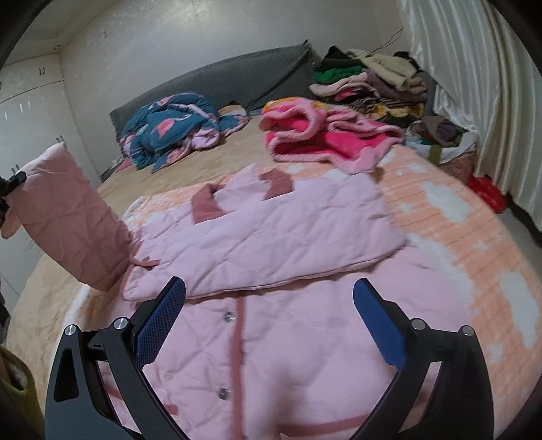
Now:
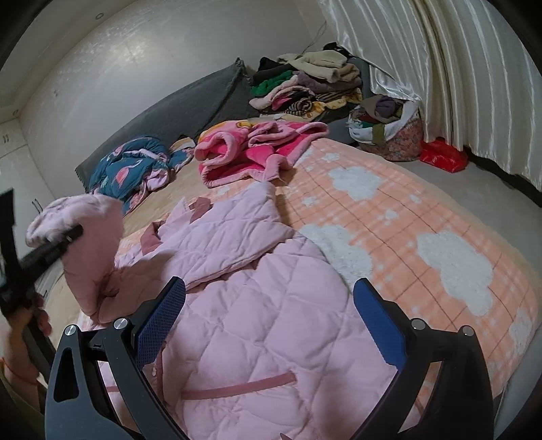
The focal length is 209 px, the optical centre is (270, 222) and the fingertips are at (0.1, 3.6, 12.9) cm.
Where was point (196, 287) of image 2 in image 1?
[291, 284]
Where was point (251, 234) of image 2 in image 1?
[370, 232]
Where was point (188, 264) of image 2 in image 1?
[285, 251]
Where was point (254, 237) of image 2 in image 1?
[376, 237]
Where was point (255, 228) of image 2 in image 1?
[374, 226]
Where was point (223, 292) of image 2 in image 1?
[338, 297]
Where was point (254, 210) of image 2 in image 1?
[369, 204]
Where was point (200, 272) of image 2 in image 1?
[306, 266]
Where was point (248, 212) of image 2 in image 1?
[362, 204]
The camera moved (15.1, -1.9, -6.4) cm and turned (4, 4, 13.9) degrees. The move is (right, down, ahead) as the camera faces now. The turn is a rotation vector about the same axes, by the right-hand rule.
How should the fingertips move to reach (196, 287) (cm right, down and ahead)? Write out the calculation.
Same point in image 1: (291, 284)
Lens distortion: too large to triangulate
Depth by eye ~ 31.3 cm
Right of the camera ~ -12.0 cm
Down from the camera ~ 10.7 cm
From the fingertips = (right, down, depth) - fingertips = (-12.0, 10.7, 31.3) - (0.1, 3.6, 12.9) = (-12.1, 7.1, 18.4) cm
Would the fingertips close on that exact spot? no
